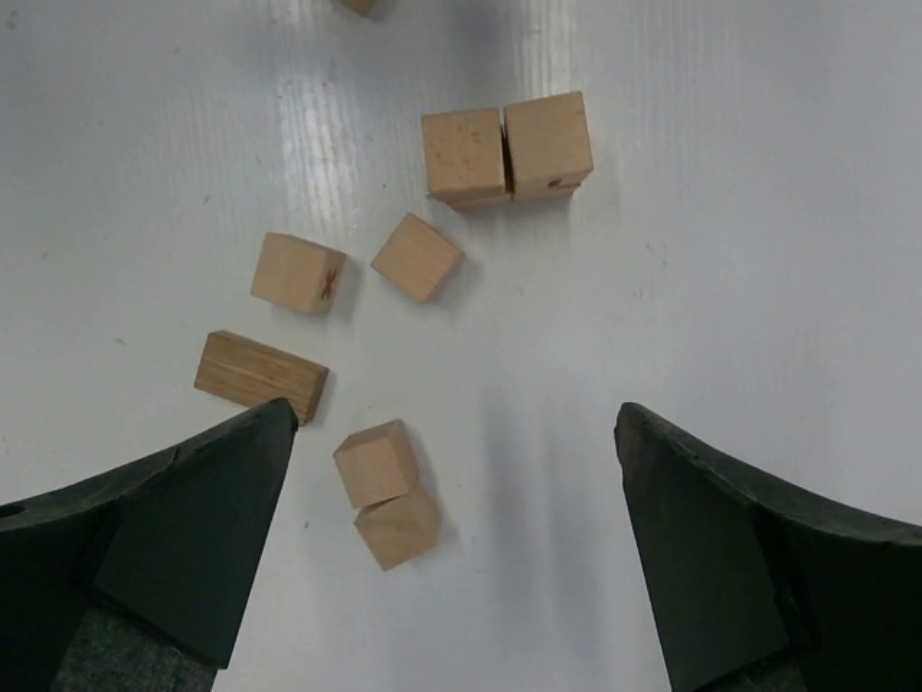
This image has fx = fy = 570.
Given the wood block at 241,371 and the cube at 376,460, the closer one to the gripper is the cube.
